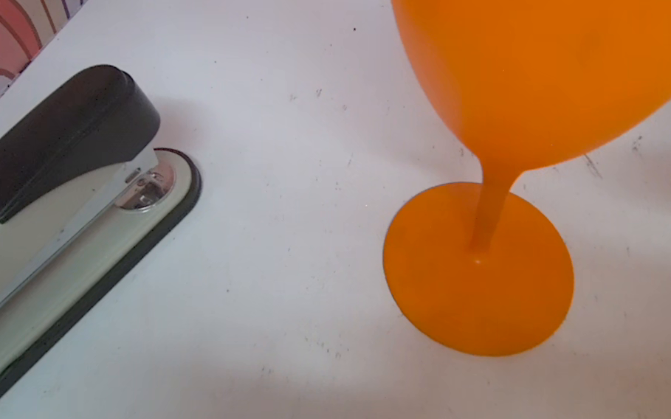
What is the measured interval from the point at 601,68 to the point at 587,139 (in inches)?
0.97

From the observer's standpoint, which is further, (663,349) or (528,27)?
(663,349)

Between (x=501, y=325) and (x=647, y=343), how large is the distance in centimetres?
5.2

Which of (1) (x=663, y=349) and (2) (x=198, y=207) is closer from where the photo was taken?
(1) (x=663, y=349)

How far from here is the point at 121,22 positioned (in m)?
0.313

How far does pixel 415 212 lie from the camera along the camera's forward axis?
8.46 inches

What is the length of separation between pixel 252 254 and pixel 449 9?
13.9cm

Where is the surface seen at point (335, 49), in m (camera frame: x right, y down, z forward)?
(0.001, -0.089, 0.288)

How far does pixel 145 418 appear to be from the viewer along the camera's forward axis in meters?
0.172

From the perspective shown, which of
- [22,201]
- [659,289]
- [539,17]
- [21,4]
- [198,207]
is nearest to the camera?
[539,17]

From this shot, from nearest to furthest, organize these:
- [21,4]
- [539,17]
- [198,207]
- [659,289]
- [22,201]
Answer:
[539,17], [22,201], [659,289], [198,207], [21,4]

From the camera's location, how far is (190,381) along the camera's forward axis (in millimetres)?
178

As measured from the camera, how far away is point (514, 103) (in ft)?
0.333

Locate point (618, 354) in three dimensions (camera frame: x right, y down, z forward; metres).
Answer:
(0.102, 0.048, 0.177)

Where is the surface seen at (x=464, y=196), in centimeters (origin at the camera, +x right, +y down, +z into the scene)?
(5.8, -0.6, 21.8)

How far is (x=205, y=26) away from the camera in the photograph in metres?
0.307

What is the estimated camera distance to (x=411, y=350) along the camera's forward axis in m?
0.181

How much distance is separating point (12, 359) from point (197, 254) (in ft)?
0.232

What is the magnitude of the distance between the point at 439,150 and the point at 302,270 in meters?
0.088

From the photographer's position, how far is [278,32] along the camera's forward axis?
30.1 cm

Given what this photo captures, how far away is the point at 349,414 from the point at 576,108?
118 millimetres

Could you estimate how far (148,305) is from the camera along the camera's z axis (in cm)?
19.6

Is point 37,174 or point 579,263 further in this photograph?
point 579,263
